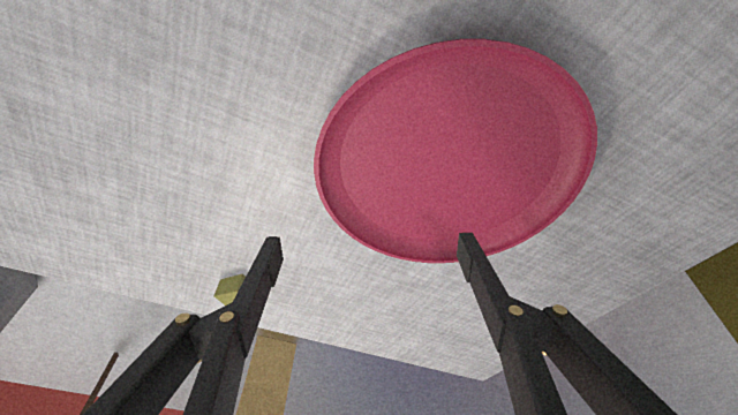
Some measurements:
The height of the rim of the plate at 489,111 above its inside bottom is 1.6 centimeters.
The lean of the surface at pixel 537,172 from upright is 90 deg.
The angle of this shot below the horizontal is 46 deg.
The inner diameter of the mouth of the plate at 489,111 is 24.7 centimeters.
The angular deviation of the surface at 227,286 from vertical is 1 deg.
